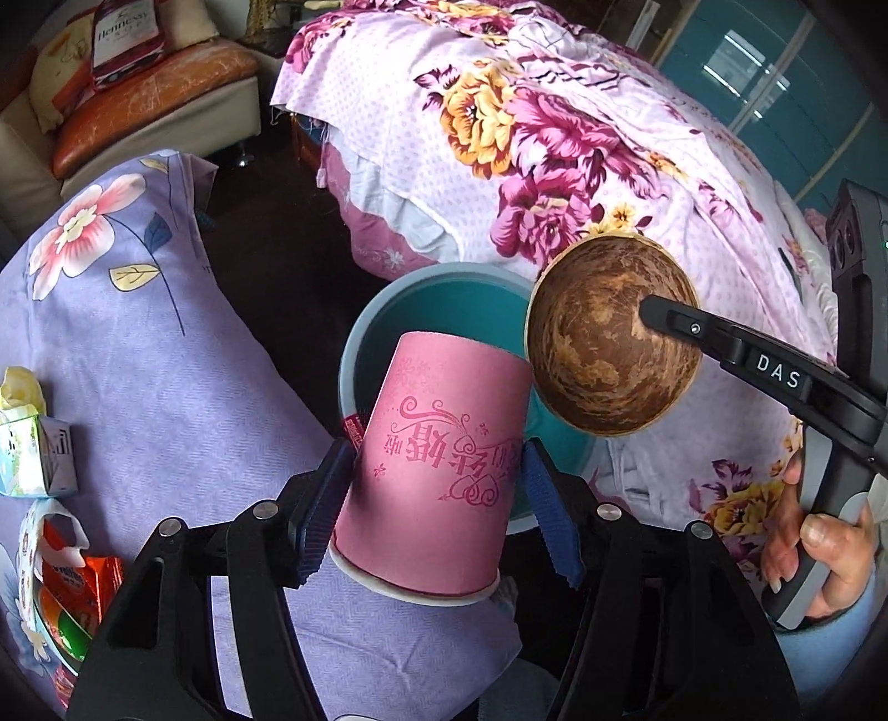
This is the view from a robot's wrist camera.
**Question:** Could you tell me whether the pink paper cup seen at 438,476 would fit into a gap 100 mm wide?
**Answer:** yes

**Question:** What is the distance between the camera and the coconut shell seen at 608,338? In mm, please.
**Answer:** around 173 mm

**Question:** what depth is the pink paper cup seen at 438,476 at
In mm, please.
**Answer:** around 96 mm

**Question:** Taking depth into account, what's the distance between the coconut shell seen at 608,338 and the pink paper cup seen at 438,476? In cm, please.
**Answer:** around 13.1 cm

